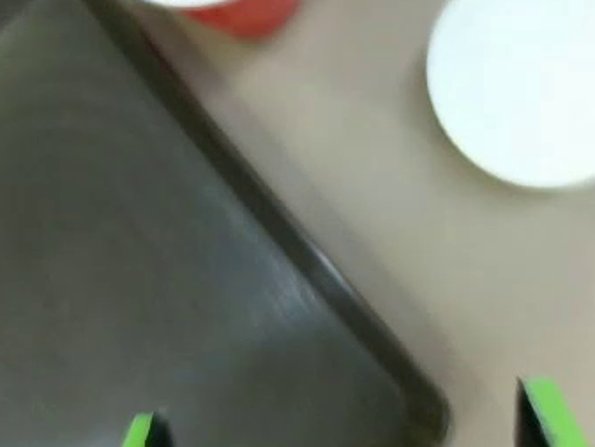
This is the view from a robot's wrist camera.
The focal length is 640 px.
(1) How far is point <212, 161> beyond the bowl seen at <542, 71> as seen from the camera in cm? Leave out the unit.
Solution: 5.0
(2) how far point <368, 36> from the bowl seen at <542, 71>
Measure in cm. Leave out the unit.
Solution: 9.9
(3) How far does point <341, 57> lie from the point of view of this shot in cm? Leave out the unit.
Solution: 34.1
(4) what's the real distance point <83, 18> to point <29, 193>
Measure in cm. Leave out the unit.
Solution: 10.6
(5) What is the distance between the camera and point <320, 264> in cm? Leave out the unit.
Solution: 33.5
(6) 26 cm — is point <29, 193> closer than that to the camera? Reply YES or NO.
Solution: NO.
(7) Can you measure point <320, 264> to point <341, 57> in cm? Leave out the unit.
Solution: 11.3
